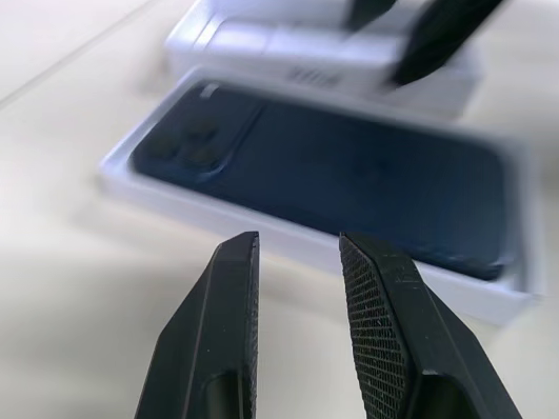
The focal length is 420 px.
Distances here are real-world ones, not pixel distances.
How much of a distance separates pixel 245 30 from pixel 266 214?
7.40 inches

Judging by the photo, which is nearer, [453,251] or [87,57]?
[453,251]

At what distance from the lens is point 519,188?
0.170 meters

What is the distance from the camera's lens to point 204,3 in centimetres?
27.7

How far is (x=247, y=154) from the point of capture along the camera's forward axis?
0.573 ft

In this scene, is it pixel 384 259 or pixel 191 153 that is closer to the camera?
pixel 384 259

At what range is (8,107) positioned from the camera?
22.9 centimetres

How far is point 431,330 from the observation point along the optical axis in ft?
0.208

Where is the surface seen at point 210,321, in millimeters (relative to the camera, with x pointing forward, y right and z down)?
(64, -11, 17)

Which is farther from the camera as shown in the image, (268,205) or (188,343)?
(268,205)

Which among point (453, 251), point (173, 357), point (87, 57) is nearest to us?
point (173, 357)

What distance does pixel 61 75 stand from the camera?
0.254 metres

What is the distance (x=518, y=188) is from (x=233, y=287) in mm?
144

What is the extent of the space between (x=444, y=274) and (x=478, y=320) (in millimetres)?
30

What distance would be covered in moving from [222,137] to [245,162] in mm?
19

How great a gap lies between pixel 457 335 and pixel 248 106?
0.510 ft

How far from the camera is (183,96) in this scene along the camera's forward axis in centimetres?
20.1

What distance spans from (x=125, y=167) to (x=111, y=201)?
20 millimetres

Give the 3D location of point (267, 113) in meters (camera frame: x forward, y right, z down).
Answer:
(0.194, -0.006, -0.045)

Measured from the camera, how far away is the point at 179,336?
63 mm

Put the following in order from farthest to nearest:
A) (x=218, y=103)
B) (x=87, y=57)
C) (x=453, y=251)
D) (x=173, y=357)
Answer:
(x=87, y=57) > (x=218, y=103) > (x=453, y=251) > (x=173, y=357)

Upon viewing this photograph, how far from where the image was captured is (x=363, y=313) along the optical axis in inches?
3.13

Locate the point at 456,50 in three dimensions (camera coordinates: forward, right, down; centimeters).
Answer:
(19.3, 8.1, -7.4)
